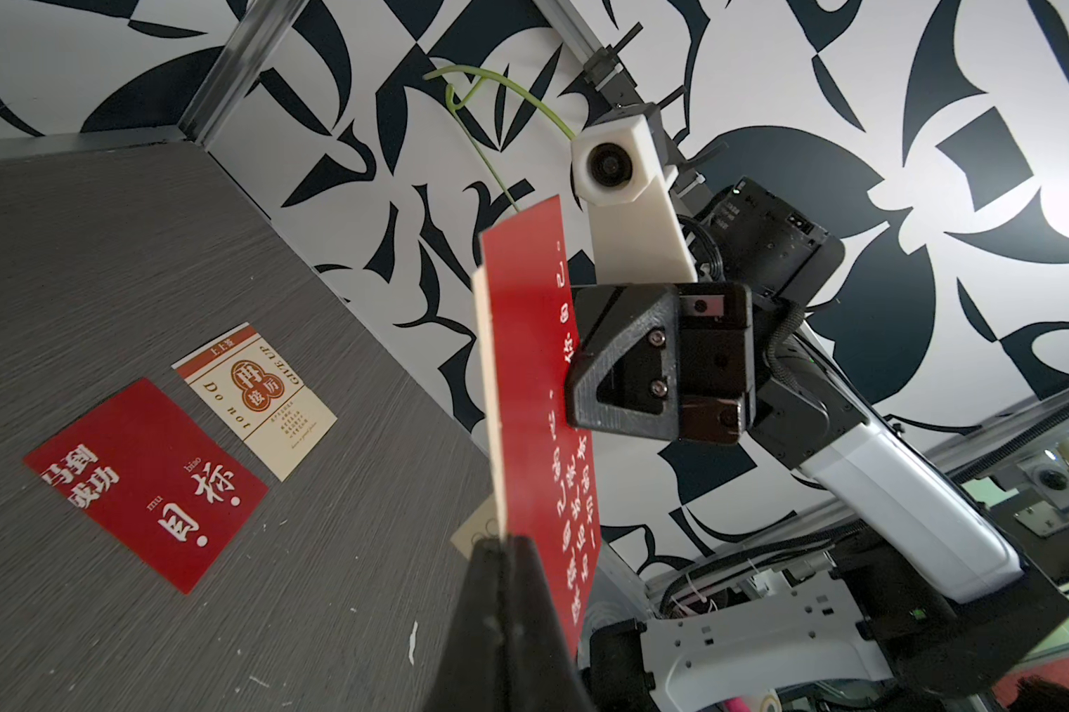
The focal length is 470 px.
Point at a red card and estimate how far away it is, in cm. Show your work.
Location: (133, 463)
Endpoints: (82, 417), (228, 542)
Apparent size = sqrt((228 - 82)**2 + (542 - 417)**2) = 192 px
True size ~ 14.3 cm
Depth = focal length * true size / apparent size = 470 * 14.3 / 192 = 35.0 cm
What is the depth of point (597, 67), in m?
0.558
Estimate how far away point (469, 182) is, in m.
0.664
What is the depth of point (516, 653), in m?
0.066
